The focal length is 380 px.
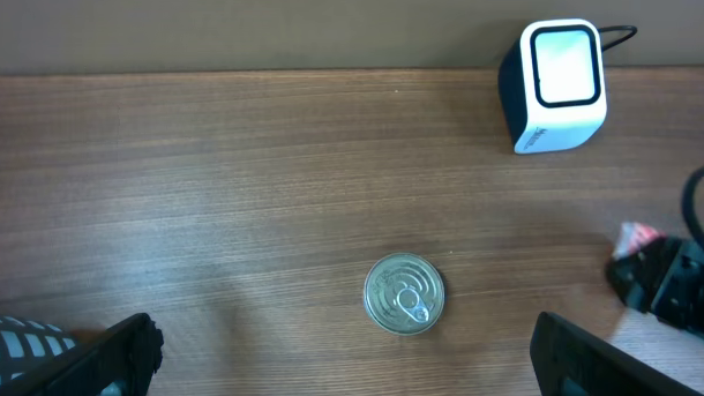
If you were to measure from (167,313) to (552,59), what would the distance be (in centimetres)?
46.5

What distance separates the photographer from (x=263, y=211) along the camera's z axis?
0.40m

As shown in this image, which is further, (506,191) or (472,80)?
(472,80)

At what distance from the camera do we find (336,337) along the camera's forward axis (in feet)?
1.19

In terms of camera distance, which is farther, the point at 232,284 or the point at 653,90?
the point at 653,90

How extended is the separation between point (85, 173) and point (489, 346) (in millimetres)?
465

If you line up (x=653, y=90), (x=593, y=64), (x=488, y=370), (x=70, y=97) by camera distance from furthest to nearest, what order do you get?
(x=653, y=90), (x=70, y=97), (x=593, y=64), (x=488, y=370)

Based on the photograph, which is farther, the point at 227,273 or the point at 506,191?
the point at 506,191

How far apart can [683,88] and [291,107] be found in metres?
0.50

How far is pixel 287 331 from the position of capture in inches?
14.28

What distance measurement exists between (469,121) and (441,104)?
0.04 m

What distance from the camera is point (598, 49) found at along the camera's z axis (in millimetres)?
393

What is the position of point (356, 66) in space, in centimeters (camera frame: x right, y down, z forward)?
(0.5, -16.6, 47.2)

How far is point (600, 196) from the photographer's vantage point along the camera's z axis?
0.43 m

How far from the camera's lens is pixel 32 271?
368mm

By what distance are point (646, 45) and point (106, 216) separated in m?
0.67

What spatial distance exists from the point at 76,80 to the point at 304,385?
439mm

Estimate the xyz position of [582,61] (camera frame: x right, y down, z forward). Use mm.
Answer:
(239, -142, 390)

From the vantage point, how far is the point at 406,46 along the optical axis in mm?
443

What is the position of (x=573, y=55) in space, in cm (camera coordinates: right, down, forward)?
(22.9, -14.7, 38.9)

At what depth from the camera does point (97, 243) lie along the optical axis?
0.38 m

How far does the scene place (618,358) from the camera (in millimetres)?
69

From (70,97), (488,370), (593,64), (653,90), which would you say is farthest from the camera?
(653,90)
